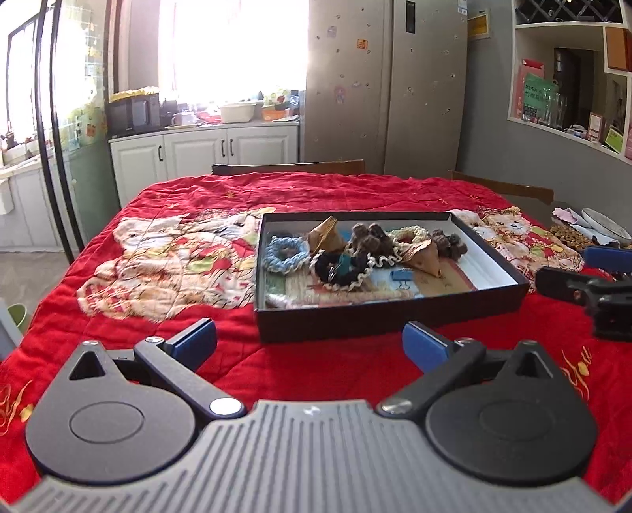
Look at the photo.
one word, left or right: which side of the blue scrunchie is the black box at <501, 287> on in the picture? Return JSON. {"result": "right"}
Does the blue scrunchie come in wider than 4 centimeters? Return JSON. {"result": true}
